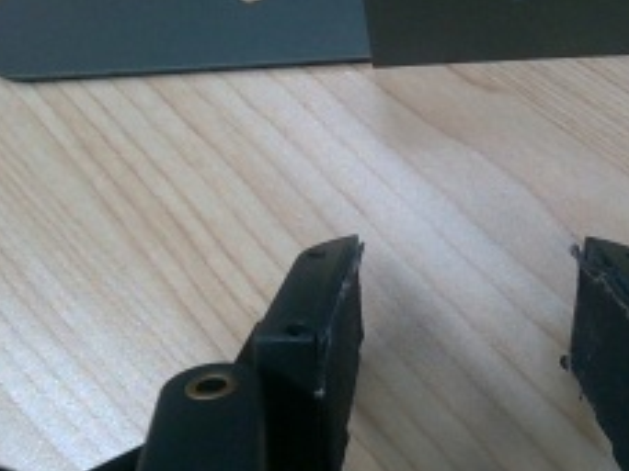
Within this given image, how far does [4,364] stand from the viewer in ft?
0.413

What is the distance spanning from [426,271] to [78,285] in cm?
7.1

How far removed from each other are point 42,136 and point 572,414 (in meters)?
0.133

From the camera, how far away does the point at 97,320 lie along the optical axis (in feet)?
0.416

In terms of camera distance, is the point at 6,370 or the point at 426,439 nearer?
the point at 426,439

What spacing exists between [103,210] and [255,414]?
87mm

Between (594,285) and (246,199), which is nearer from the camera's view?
(594,285)

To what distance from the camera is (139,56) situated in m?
0.159

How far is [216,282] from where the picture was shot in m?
0.125

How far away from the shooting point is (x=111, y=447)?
0.113 metres

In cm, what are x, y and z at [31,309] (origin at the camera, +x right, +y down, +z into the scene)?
(-5.6, 1.5, 13.1)

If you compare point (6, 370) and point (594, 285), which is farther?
point (6, 370)

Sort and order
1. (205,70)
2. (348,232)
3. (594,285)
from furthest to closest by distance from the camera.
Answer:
(205,70) > (348,232) > (594,285)

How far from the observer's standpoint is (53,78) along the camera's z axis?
0.162m

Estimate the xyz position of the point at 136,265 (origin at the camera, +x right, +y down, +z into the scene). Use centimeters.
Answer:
(-3.6, 0.6, 13.1)

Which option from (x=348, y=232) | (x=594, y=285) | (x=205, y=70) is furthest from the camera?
(x=205, y=70)

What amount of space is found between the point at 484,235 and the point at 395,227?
0.060 ft

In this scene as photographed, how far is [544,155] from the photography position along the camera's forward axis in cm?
12.5

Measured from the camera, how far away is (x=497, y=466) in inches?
3.83

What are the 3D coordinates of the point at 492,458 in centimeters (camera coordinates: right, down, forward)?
(3.0, 3.8, 9.8)

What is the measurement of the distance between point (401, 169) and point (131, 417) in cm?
7.2

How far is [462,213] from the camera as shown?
122mm
